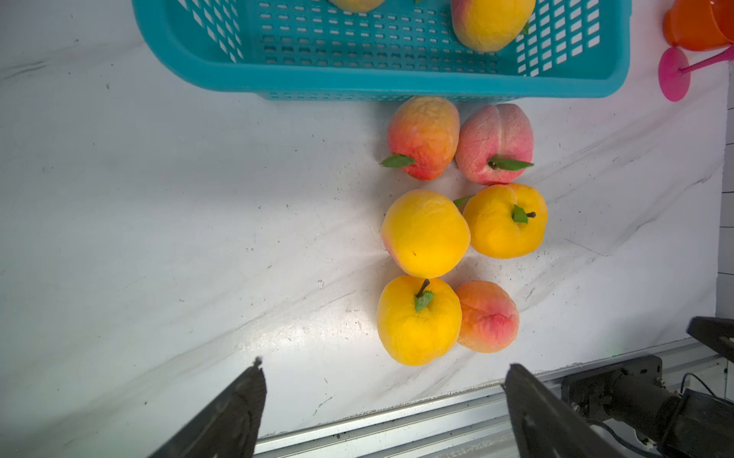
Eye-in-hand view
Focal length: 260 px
the camera and the surface at <541, 116> more than 60 cm apart?
No
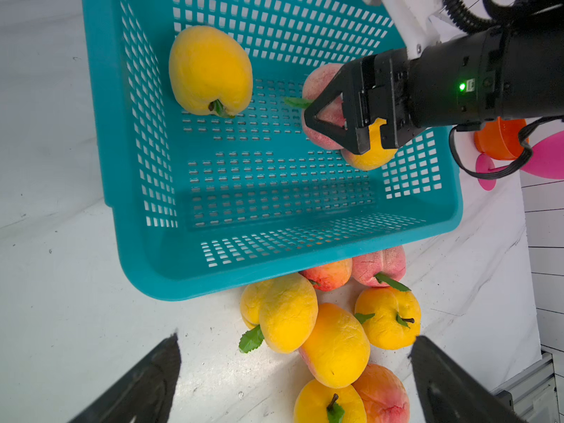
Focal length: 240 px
the camera and the surface at <40, 36> more than 10 cm apart?
Yes
